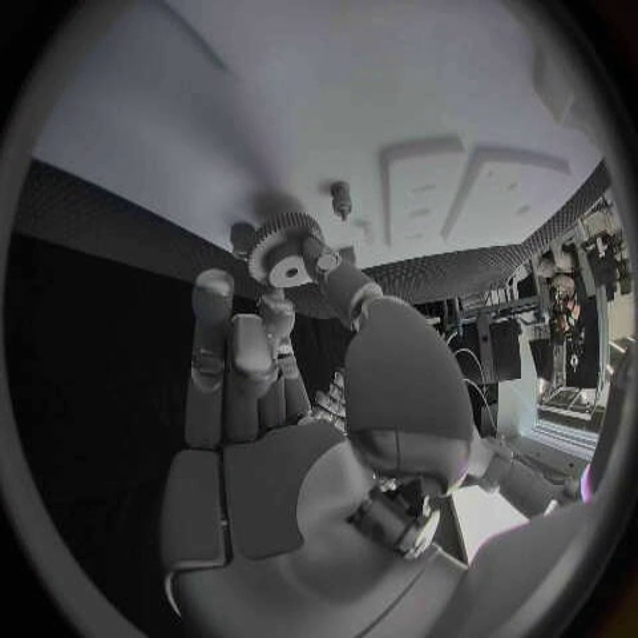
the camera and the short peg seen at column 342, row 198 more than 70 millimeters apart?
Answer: Yes.
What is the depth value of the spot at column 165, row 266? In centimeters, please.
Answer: 18.1 centimeters.
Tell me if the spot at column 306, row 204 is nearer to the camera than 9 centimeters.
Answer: No.
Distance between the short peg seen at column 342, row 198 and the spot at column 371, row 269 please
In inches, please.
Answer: 7.1 inches.
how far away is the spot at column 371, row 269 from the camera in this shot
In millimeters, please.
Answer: 273 millimeters.
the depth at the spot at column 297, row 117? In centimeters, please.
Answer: 6.5 centimeters.
